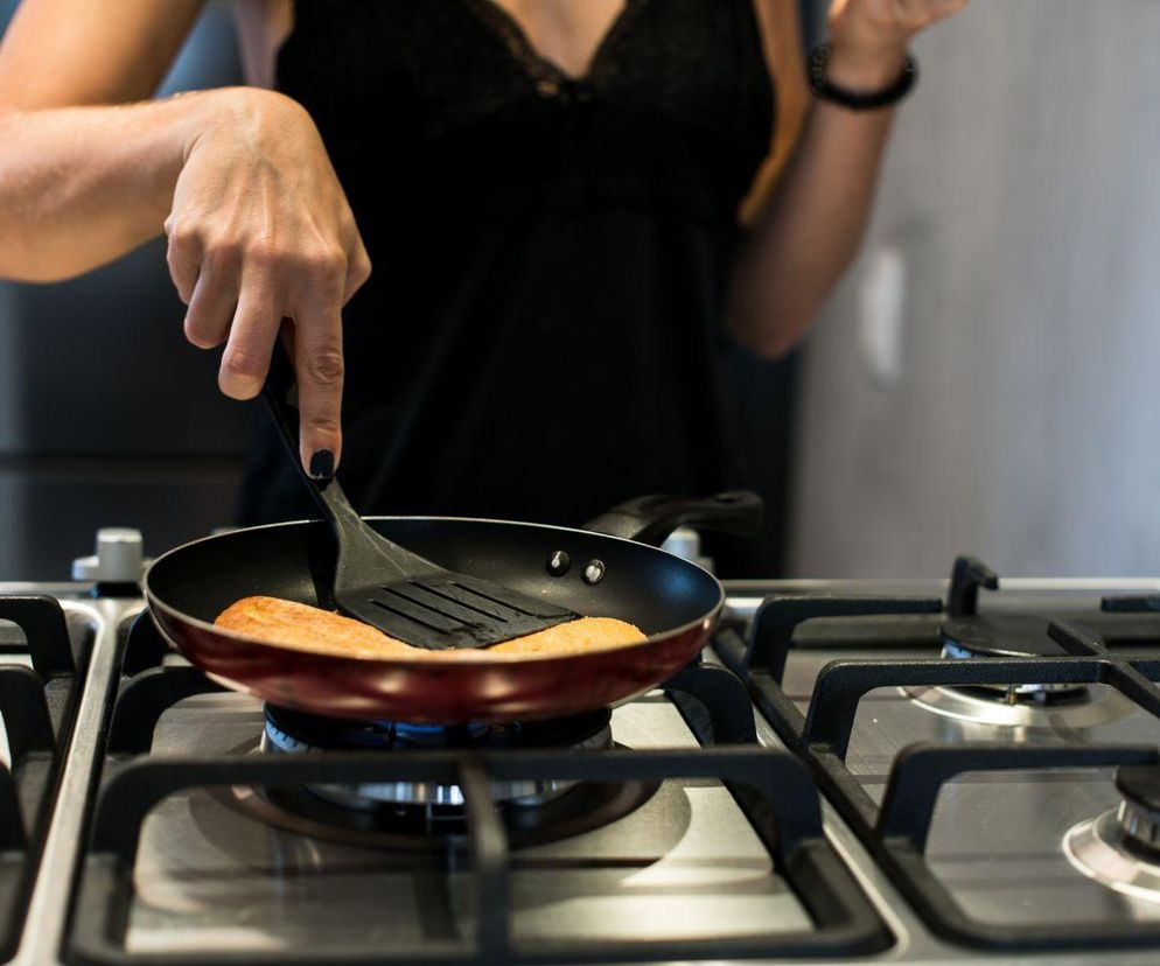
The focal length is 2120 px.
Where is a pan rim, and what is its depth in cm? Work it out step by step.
Pixel: (431, 664)
Endpoints: (146, 599), (720, 603)
Apparent size = sqrt((720 - 146)**2 + (603 - 599)**2) = 574 px
Real size ~ 21.5 cm
Depth = focal length * real size / apparent size = 2120 * 21.5 / 574 = 79.4 cm
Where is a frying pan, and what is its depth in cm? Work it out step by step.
Pixel: (476, 552)
Endpoints: (159, 627), (724, 594)
Apparent size = sqrt((724 - 159)**2 + (627 - 594)**2) = 566 px
Real size ~ 24.5 cm
Depth = focal length * real size / apparent size = 2120 * 24.5 / 566 = 91.8 cm
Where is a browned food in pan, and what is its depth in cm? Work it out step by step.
Pixel: (375, 643)
Endpoints: (214, 622), (644, 639)
Apparent size = sqrt((644 - 214)**2 + (639 - 622)**2) = 430 px
Real size ~ 17.6 cm
Depth = focal length * real size / apparent size = 2120 * 17.6 / 430 = 86.8 cm
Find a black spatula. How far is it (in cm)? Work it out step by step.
Pixel: (403, 572)
Endpoints: (263, 397), (489, 644)
Apparent size = sqrt((489 - 263)**2 + (644 - 397)**2) = 335 px
Real size ~ 14.4 cm
Depth = focal length * real size / apparent size = 2120 * 14.4 / 335 = 91.1 cm
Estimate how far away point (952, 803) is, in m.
0.829
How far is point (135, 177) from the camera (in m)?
1.047
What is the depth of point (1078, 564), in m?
1.375
